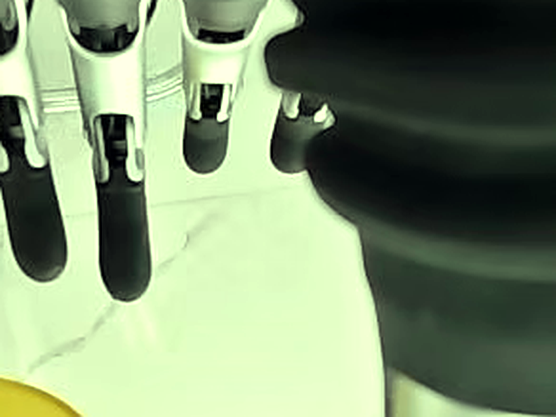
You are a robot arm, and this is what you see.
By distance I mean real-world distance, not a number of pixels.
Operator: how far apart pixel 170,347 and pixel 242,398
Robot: 0.141 m
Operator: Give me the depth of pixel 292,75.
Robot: 0.067 m
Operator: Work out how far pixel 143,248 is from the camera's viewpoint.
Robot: 0.151 m
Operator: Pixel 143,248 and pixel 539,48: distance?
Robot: 0.115 m
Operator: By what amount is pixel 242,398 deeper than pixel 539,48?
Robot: 0.758 m
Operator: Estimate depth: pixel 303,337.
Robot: 0.812 m
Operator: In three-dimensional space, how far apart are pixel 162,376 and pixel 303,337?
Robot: 0.200 m
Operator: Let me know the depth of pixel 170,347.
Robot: 0.746 m
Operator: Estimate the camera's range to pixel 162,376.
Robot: 0.754 m
